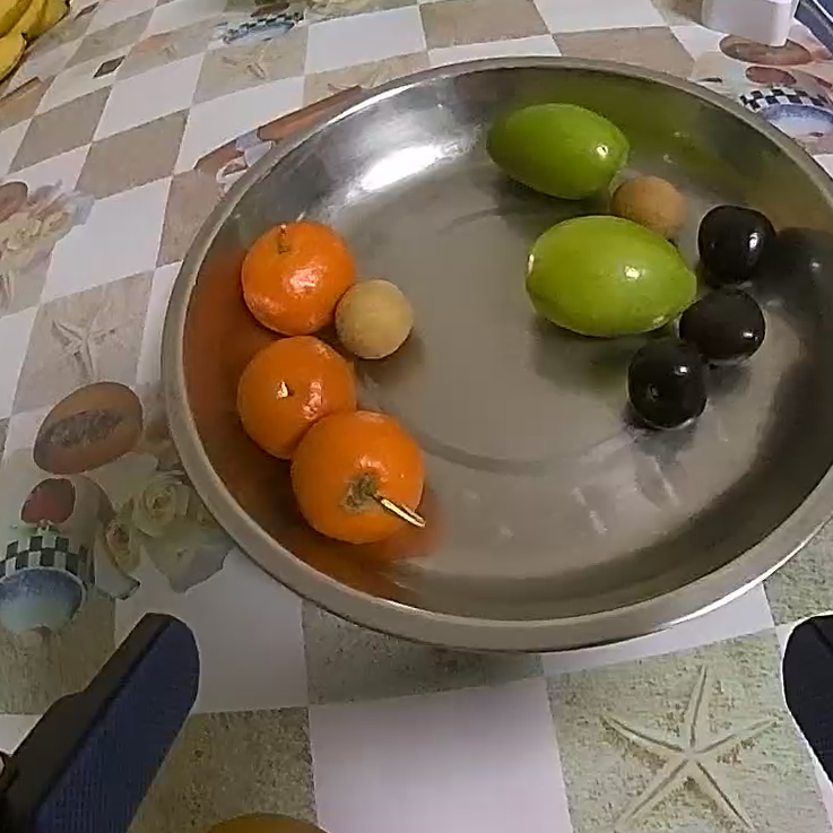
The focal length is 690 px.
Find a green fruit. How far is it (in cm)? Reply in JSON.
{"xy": [567, 153], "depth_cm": 23.8}
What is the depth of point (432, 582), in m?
0.189
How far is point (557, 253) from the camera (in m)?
0.209
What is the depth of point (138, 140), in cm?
32.2
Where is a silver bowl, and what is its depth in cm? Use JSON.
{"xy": [574, 525], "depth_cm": 19.9}
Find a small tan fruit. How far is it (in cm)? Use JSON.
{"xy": [373, 315], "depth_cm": 21.8}
